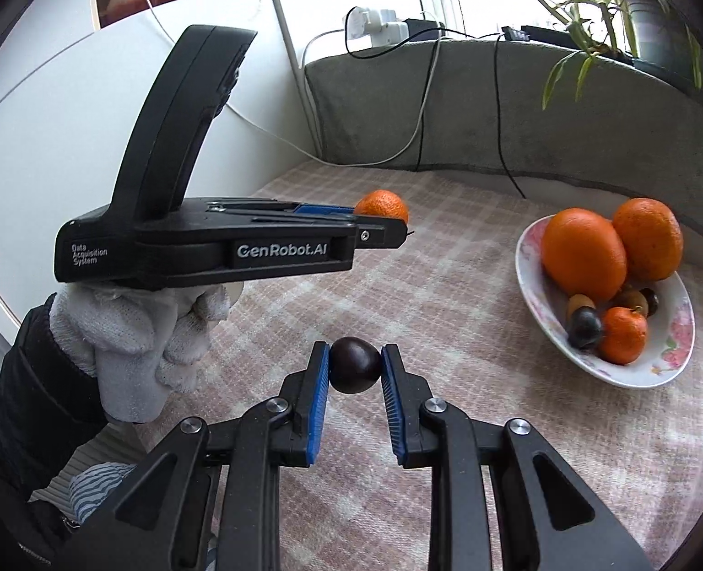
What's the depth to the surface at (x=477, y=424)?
0.071 meters
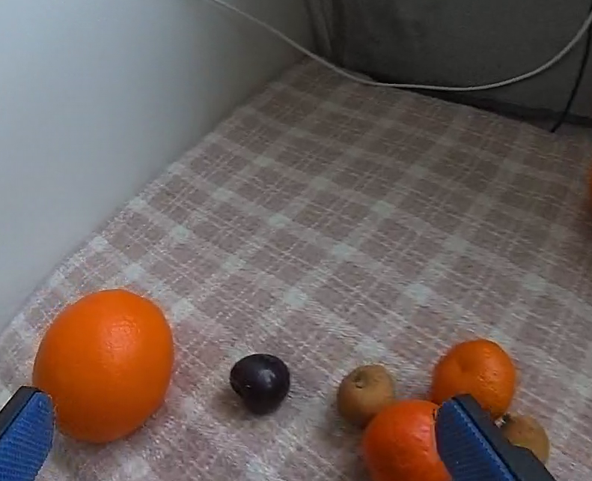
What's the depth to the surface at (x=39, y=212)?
0.276 meters
